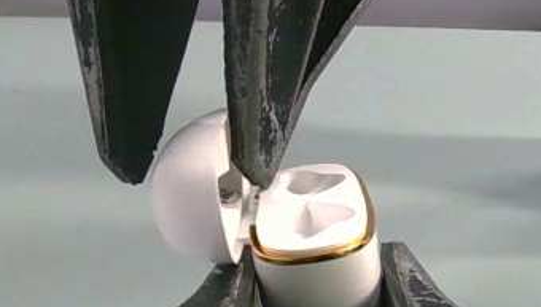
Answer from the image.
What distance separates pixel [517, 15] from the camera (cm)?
Close to 81.9 cm.
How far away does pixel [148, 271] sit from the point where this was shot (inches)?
Looks like 21.1 in.
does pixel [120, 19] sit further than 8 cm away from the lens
Yes.
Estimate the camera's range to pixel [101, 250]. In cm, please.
It's 55.2 cm away.
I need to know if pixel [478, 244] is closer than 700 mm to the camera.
Yes.
